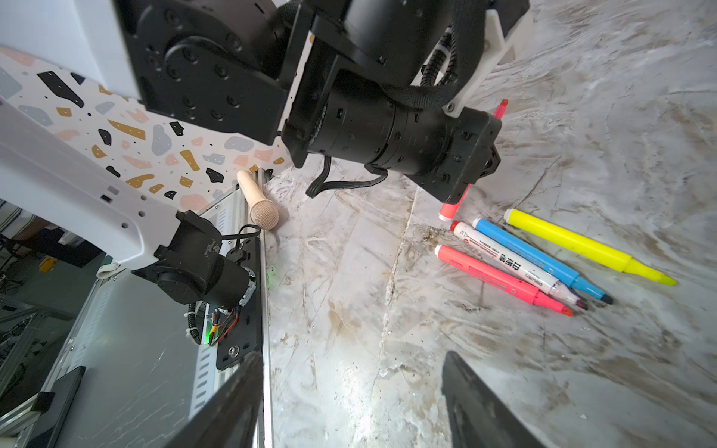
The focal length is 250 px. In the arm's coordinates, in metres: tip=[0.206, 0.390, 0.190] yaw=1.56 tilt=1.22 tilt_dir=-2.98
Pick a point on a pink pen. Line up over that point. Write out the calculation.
Pink pen: at (469, 265)
Where the gripper would land: (440, 417)
Offset right in the image ~ 0.057 m
Offset up in the image ~ 0.114 m
Image right, in the arm's axes = (cos(yaw), sin(yaw)) = (cos(1.56), sin(1.56)) = (0.011, 1.000)
Image up, in the arm's axes = (-sin(yaw), cos(yaw)) = (-1.000, 0.011)
Move = offset right * image right + offset up * image up = 0.057 * (0.011, 1.000) + 0.114 * (-1.000, 0.011) = (-0.113, 0.058) m
Goal = tip + move = (0.206, 0.390) + (-0.113, 0.058) = (0.093, 0.448) m
Length of the move = sqrt((-0.113)**2 + 0.058**2) = 0.127 m
Already lined up (within 0.02 m)? 0.127 >= 0.02, so no
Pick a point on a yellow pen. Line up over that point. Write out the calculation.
Yellow pen: at (613, 258)
Where the gripper would land: (440, 417)
Offset right in the image ~ 0.164 m
Offset up in the image ~ 0.092 m
Image right, in the arm's axes = (cos(yaw), sin(yaw)) = (cos(1.56), sin(1.56)) = (0.011, 1.000)
Image up, in the arm's axes = (-sin(yaw), cos(yaw)) = (-1.000, 0.011)
Move = offset right * image right + offset up * image up = 0.164 * (0.011, 1.000) + 0.092 * (-1.000, 0.011) = (-0.090, 0.165) m
Goal = tip + move = (0.206, 0.390) + (-0.090, 0.165) = (0.116, 0.555) m
Length of the move = sqrt((-0.090)**2 + 0.165**2) = 0.188 m
Already lined up (within 0.02 m)? 0.188 >= 0.02, so no
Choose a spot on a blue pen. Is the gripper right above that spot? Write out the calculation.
Blue pen: at (568, 276)
Where the gripper would land: (440, 417)
Offset right in the image ~ 0.129 m
Offset up in the image ~ 0.084 m
Image right, in the arm's axes = (cos(yaw), sin(yaw)) = (cos(1.56), sin(1.56)) = (0.011, 1.000)
Image up, in the arm's axes = (-sin(yaw), cos(yaw)) = (-1.000, 0.011)
Move = offset right * image right + offset up * image up = 0.129 * (0.011, 1.000) + 0.084 * (-1.000, 0.011) = (-0.083, 0.130) m
Goal = tip + move = (0.206, 0.390) + (-0.083, 0.130) = (0.123, 0.520) m
Length of the move = sqrt((-0.083)**2 + 0.130**2) = 0.154 m
Lined up (within 0.02 m)? 0.154 >= 0.02, so no
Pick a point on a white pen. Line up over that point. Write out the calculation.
White pen: at (511, 262)
Where the gripper would land: (440, 417)
Offset right in the image ~ 0.093 m
Offset up in the image ~ 0.106 m
Image right, in the arm's axes = (cos(yaw), sin(yaw)) = (cos(1.56), sin(1.56)) = (0.011, 1.000)
Image up, in the arm's axes = (-sin(yaw), cos(yaw)) = (-1.000, 0.011)
Move = offset right * image right + offset up * image up = 0.093 * (0.011, 1.000) + 0.106 * (-1.000, 0.011) = (-0.105, 0.094) m
Goal = tip + move = (0.206, 0.390) + (-0.105, 0.094) = (0.101, 0.484) m
Length of the move = sqrt((-0.105)**2 + 0.094**2) = 0.141 m
Already lined up (within 0.02 m)? 0.141 >= 0.02, so no
